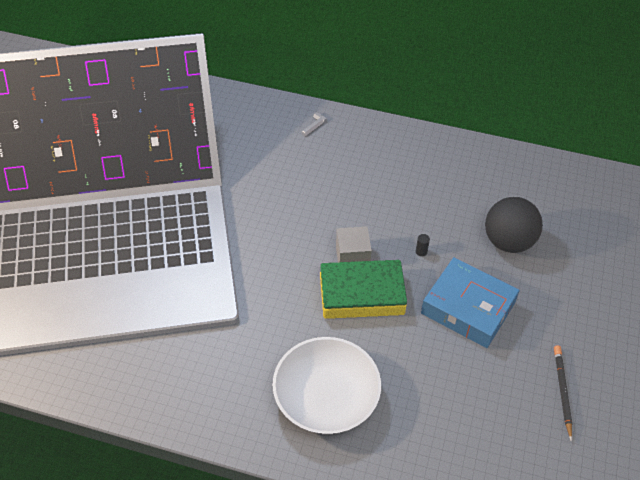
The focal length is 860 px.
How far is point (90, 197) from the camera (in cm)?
105.8
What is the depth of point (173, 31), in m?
2.33
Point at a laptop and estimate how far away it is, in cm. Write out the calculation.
Position in the image: (110, 195)
Opposite edges: (82, 45), (120, 338)
Span in pixels = sqrt((120 - 82)^2 + (338 - 45)^2) = 295 px
Actual span ≈ 34.4 cm
Distance = focal length * actual span / span in pixels = 860 * 34.4 / 295 = 100.3 cm
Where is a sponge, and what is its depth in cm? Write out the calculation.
Position in the image: (362, 289)
Opposite edges: (321, 290), (404, 287)
Span in pixels = sqrt((404 - 321)^2 + (290 - 287)^2) = 83 px
Actual span ≈ 9.4 cm
Distance = focal length * actual span / span in pixels = 860 * 9.4 / 83 = 97.4 cm
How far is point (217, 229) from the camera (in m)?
1.03
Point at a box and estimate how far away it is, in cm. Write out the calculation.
Position in the image: (470, 302)
Opposite edges: (435, 283), (504, 320)
Span in pixels = sqrt((504 - 435)^2 + (320 - 283)^2) = 78 px
Actual span ≈ 8.6 cm
Distance = focal length * actual span / span in pixels = 860 * 8.6 / 78 = 94.8 cm
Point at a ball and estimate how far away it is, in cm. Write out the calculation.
Position in the image: (513, 224)
Opposite edges: (485, 225), (542, 225)
Span in pixels = 542 - 485 = 57 px
Actual span ≈ 6.5 cm
Distance = focal length * actual span / span in pixels = 860 * 6.5 / 57 = 98.1 cm
